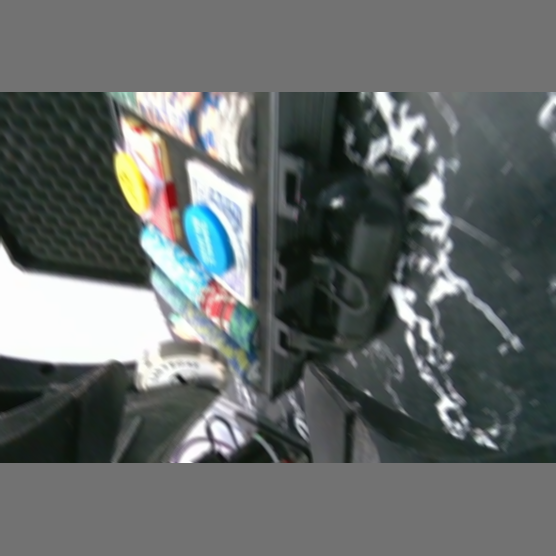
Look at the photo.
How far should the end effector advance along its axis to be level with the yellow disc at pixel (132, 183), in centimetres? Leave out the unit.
22.2

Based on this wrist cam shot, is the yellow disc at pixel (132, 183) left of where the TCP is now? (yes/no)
Yes.

